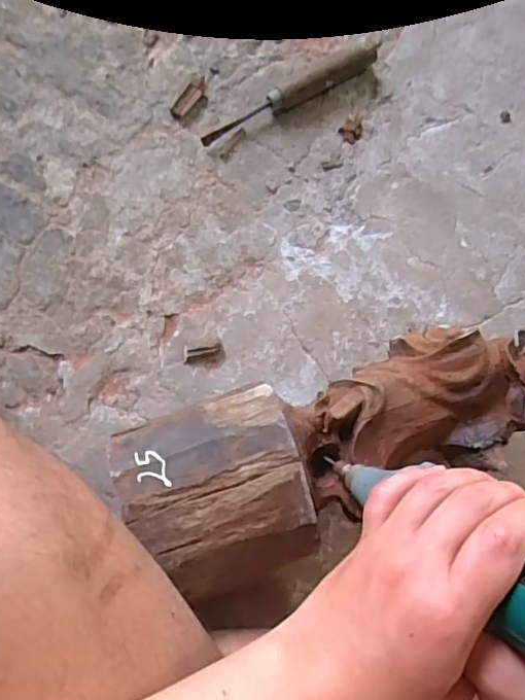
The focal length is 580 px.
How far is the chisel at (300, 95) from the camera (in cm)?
50.4
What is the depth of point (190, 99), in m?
0.500
